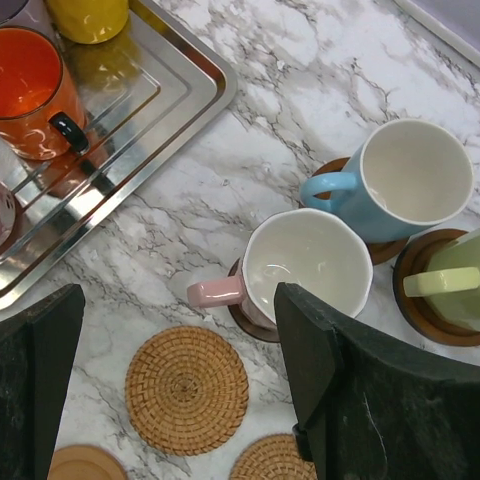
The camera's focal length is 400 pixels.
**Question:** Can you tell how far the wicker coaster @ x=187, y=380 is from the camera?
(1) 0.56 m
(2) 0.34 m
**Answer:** 2

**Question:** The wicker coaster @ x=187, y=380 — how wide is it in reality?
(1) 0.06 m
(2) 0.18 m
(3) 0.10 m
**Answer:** 3

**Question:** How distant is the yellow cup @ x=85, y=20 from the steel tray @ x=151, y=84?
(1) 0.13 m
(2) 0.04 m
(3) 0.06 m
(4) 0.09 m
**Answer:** 4

